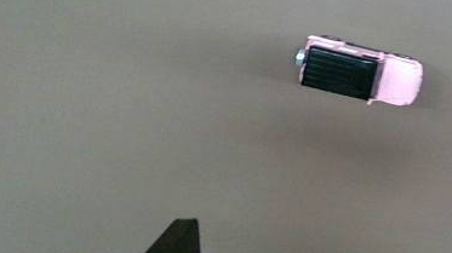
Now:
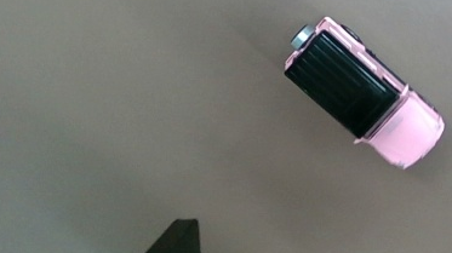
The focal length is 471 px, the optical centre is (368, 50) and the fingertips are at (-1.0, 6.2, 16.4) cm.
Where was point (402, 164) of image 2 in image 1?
[406, 102]
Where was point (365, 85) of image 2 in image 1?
[354, 65]
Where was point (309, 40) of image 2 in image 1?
[306, 56]
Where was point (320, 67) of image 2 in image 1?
[321, 69]
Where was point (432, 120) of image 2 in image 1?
[409, 65]
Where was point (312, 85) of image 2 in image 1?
[322, 83]
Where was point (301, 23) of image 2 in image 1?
[293, 48]
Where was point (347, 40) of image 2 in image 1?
[329, 44]
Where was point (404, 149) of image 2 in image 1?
[401, 92]
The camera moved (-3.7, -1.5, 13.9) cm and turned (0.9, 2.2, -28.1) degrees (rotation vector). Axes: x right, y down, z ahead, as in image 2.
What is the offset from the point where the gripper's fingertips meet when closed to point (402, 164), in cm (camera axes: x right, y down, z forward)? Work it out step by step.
In image 1: (406, 102)
Lens distortion: small
Without the rotation = (406, 102) rotated by (-0.9, -2.2, 28.1) degrees = (358, 117)
Disparity in y = 117 - 164 = -47 px
Pixels from centre = 117 - 50 = 67 px
Depth = (focal length × move down - pixels from centre × move ahead) / disparity = (471 × (-1.5) - 67 × 13.9) / (-47) = (-706.5 - 931.3) / (-47) = -1637.8 / (-47) = 34.8 cm
Right of the camera = (x - centre x) × depth / focal length = (402 - 368) × 34.8 / 471 = 2.5 cm
Down from the camera = (y - centre y) × depth / focal length = (164 - 50) × 34.8 / 471 = 8.4 cm
Offset = (right, down, depth) - fingertips = (2.5, 8.4, 34.8) - (-1.0, 6.2, 16.4) = (3.5, 2.2, 18.4) cm
Between the fingers? no
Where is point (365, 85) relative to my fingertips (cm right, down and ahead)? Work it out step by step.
In image 1: (354, 65)
Lens distortion: small
Without the rotation = (354, 65) rotated by (-0.9, -2.2, 28.1) degrees = (329, 59)
Disparity in x = 329 - 365 = -36 px
Pixels from centre = 329 - 368 = -39 px
Depth = (focal length × move right - pixels from centre × move ahead) / disparity = (471 × (-3.7) - (-39) × 13.9) / (-36) = (-1742.7 - (-542.1)) / (-36) = -1200.6 / (-36) = 33.3 cm
Right of the camera = (x - centre x) × depth / focal length = (365 - 368) × 33.3 / 471 = -0.2 cm
Down from the camera = (y - centre y) × depth / focal length = (85 - 50) × 33.3 / 471 = 2.5 cm
Offset = (right, down, depth) - fingertips = (-0.2, 2.5, 33.3) - (-1.0, 6.2, 16.4) = (0.8, -3.7, 16.9) cm
Between the fingers? no
